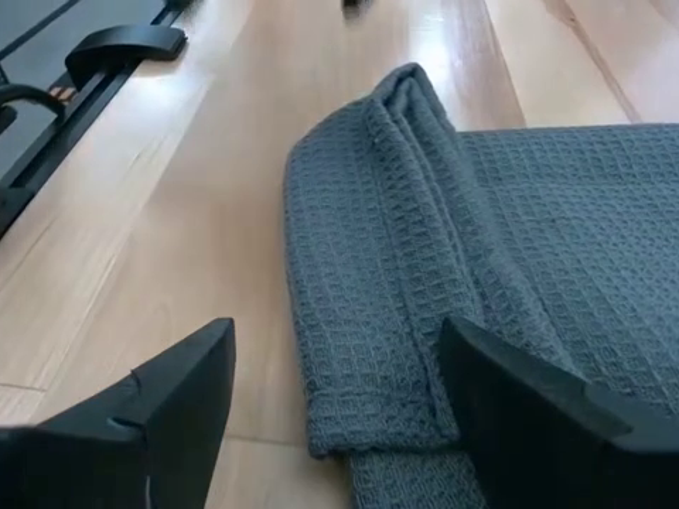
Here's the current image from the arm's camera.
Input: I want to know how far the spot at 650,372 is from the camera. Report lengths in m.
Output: 0.11 m
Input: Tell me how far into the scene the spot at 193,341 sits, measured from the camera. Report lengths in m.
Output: 0.09 m
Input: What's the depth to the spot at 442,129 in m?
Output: 0.18 m
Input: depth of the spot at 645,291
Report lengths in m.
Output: 0.13 m
